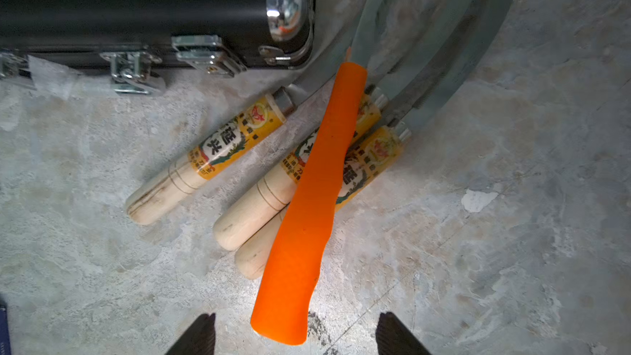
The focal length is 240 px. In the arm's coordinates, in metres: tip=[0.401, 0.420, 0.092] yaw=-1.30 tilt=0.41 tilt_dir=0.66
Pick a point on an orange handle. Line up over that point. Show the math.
Orange handle: pixel (293, 267)
Spot straight below the gripper: (304, 281)
Error right in the image: about -0.005 m
Error up in the image: about 0.007 m
Image right, in the arm's axes = (cos(yaw), sin(yaw)) = (cos(-1.30), sin(-1.30)) = (0.267, -0.964)
Image up, in the arm's axes = (-sin(yaw), cos(yaw)) = (0.964, 0.267)
Move = error right * image right + error up * image up = -0.005 * (0.267, -0.964) + 0.007 * (0.964, 0.267) = (0.005, 0.007) m
Target = tip + move = (0.401, 0.420) + (0.005, 0.007) = (0.406, 0.427) m
Length of the move = sqrt(0.005^2 + 0.007^2) = 0.009 m
Lined up to begin with (within 0.02 m)? 0.009 < 0.02, so yes
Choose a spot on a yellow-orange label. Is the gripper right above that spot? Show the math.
Yellow-orange label: pixel (247, 129)
Spot straight below the gripper: (304, 281)
Error right in the image: about -0.038 m
Error up in the image: about 0.079 m
Image right, in the arm's axes = (cos(yaw), sin(yaw)) = (cos(-1.30), sin(-1.30)) = (0.267, -0.964)
Image up, in the arm's axes = (-sin(yaw), cos(yaw)) = (0.964, 0.267)
Move = error right * image right + error up * image up = -0.038 * (0.267, -0.964) + 0.079 * (0.964, 0.267) = (0.066, 0.058) m
Target = tip + move = (0.401, 0.420) + (0.066, 0.058) = (0.467, 0.478) m
Length of the move = sqrt(0.066^2 + 0.058^2) = 0.088 m
Lined up (within 0.02 m)? 0.088 >= 0.02, so no
